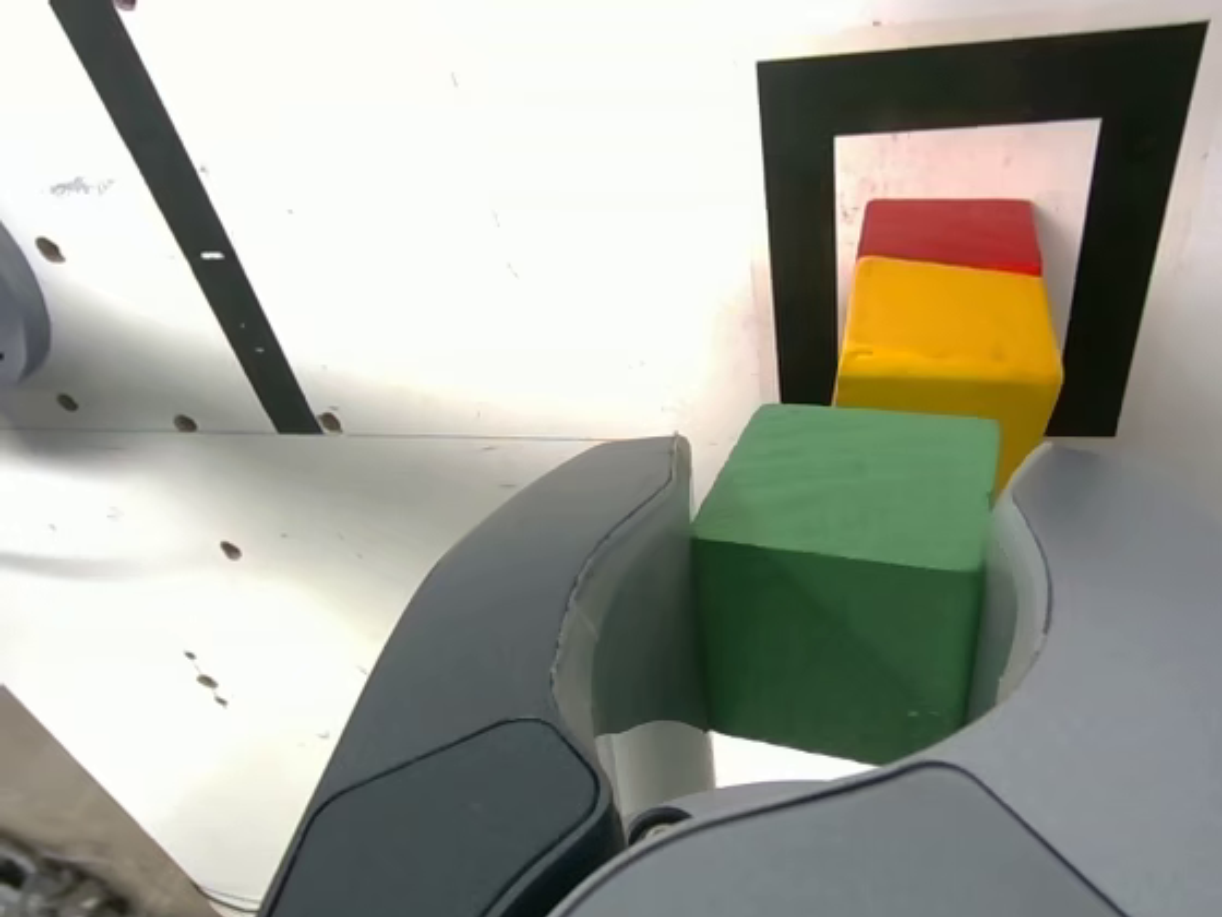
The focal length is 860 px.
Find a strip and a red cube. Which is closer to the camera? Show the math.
Strip: at (186, 219), depth ~ 26.4 cm
Red cube: at (950, 230), depth ~ 19.8 cm
Depths: 19.8 < 26.4
Closer: red cube
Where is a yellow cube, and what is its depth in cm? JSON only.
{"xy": [950, 352], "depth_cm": 15.8}
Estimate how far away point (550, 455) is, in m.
0.30
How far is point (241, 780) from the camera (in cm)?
51.2
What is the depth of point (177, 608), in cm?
40.4
